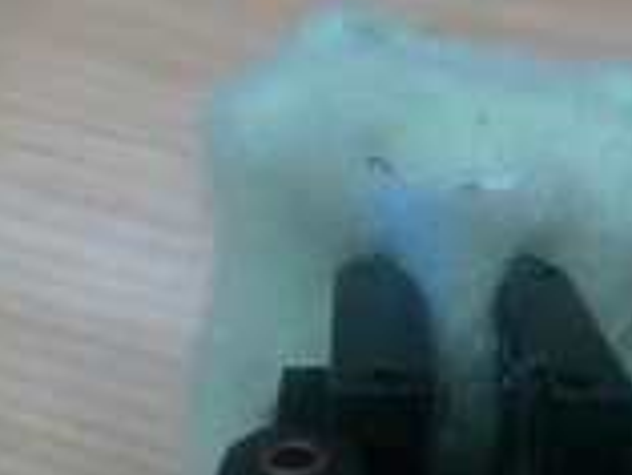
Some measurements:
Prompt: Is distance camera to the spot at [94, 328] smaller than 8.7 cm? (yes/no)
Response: no

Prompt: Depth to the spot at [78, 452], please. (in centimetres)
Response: 16.2 cm

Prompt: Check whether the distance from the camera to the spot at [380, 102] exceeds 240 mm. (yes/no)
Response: no

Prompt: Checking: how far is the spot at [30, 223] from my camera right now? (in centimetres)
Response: 19.3 cm

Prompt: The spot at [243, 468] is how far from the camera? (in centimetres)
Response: 6.2 cm

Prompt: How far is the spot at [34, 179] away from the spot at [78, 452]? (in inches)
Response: 2.7 in

